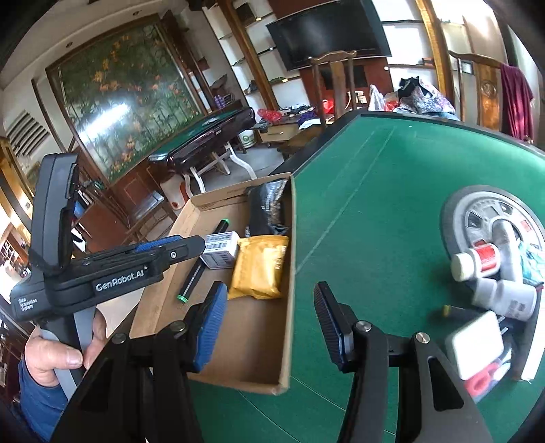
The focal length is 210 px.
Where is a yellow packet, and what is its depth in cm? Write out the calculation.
Pixel: (260, 259)
Edge pixels: (235, 264), (281, 271)
Apparent size = sqrt((281 - 235)^2 + (271 - 264)^2) = 47 px
Actual size: about 5.1 cm
Depth = focal length * actual size / apparent size = 210 * 5.1 / 47 = 22.8 cm
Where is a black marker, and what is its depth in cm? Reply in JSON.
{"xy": [199, 266], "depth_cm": 27.7}
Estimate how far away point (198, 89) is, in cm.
260.1
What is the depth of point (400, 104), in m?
1.322
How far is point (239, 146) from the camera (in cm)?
281.9
